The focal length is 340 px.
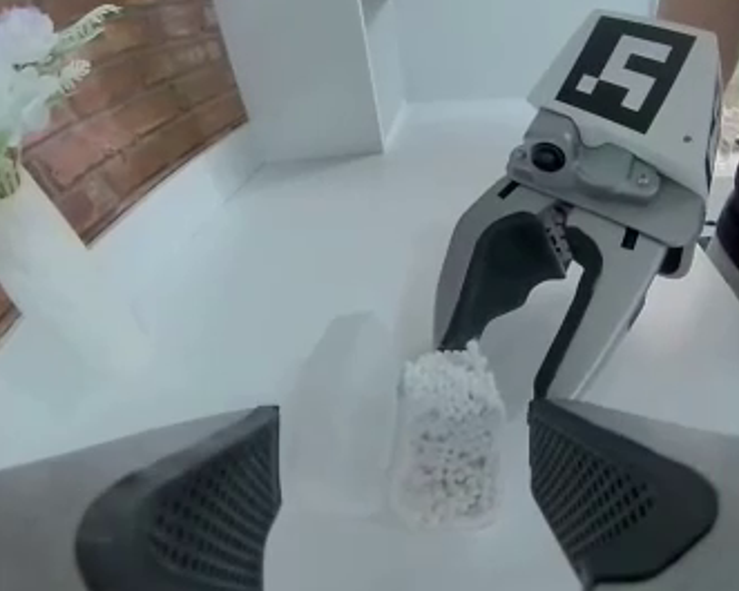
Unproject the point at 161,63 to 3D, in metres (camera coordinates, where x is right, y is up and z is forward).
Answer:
(-0.333, 0.343, 0.409)

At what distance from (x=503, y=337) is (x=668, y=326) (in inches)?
5.19

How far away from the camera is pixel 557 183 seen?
0.488 ft

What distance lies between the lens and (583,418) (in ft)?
0.229

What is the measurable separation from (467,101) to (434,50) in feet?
0.464

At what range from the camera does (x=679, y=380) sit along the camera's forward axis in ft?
0.568

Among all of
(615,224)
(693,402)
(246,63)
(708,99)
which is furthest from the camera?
(246,63)

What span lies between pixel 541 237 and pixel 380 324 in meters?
0.142

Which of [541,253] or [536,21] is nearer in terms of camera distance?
[541,253]

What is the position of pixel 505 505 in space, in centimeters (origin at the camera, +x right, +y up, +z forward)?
(7.0, -11.6, 16.2)

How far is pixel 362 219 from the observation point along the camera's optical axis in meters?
0.380

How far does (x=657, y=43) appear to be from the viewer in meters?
0.088

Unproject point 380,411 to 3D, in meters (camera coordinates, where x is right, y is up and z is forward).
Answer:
(0.006, -0.076, 0.219)

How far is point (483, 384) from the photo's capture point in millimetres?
134

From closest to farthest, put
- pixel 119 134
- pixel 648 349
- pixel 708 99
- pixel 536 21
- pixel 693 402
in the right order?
pixel 708 99
pixel 693 402
pixel 648 349
pixel 119 134
pixel 536 21

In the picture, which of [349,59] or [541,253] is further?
[349,59]

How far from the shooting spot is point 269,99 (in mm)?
485

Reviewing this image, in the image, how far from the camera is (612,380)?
19.0cm

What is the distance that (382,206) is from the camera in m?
0.392

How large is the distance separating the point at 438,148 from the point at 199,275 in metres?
0.386

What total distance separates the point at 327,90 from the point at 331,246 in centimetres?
28.3

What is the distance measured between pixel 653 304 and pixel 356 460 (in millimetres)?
250

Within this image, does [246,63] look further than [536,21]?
No
